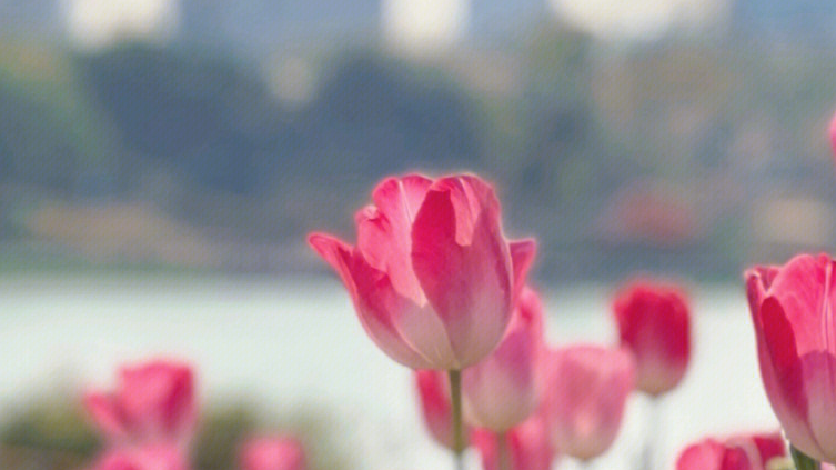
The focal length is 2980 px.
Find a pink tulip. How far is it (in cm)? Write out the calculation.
Location: (431, 270)
Edge pixels: (378, 187), (485, 355)
Size in the image = sqrt((485 - 378)^2 + (355 - 187)^2) = 199 px
Physical size ≈ 6.6 cm
Distance from the camera = focal length * physical size / size in the image = 2980 * 6.6 / 199 = 98.8 cm
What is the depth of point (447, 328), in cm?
98.6
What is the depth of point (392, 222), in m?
0.99
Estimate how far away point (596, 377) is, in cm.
122.4
